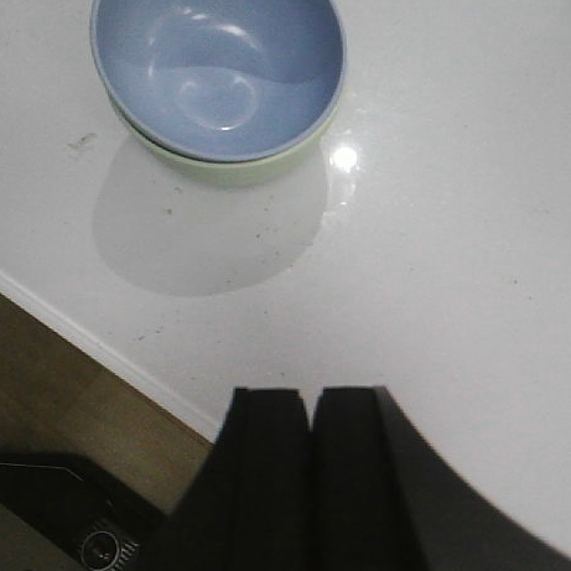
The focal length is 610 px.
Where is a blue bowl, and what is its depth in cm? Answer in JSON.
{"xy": [224, 73], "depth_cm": 38.3}
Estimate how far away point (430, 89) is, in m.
0.410
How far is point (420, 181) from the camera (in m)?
0.384
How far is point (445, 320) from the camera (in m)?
0.351
